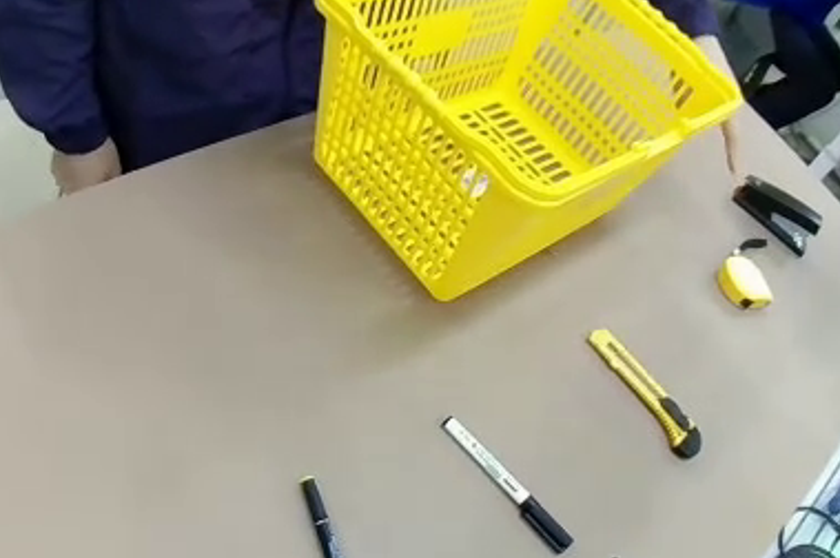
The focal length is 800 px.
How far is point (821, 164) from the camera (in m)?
2.066
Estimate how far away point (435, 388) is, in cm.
63.6
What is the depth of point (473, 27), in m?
0.730
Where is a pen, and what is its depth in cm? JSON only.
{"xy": [533, 512], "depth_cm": 59.3}
